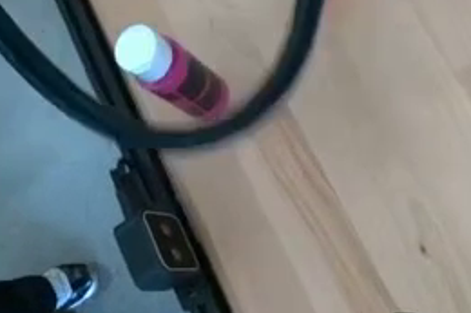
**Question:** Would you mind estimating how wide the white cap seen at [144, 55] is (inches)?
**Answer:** Close to 1.3 in.

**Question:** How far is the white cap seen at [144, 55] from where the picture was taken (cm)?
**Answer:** Estimated at 32.7 cm.

